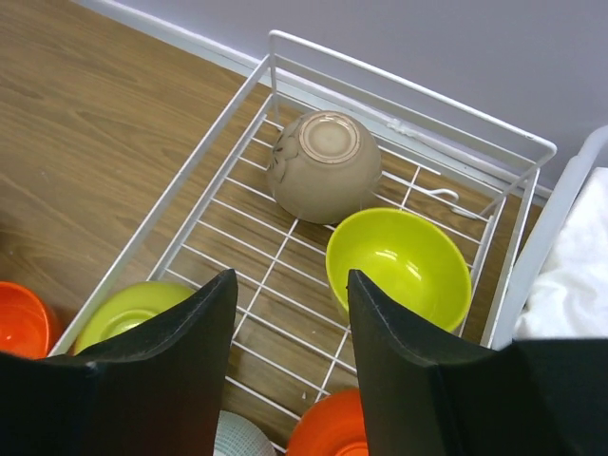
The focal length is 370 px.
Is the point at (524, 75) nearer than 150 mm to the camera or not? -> No
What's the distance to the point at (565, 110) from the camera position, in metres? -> 0.346 m
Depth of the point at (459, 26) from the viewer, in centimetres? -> 32.7 cm
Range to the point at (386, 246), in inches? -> 13.0 in
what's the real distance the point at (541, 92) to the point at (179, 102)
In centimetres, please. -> 39.4 cm
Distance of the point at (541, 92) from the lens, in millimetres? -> 343 mm
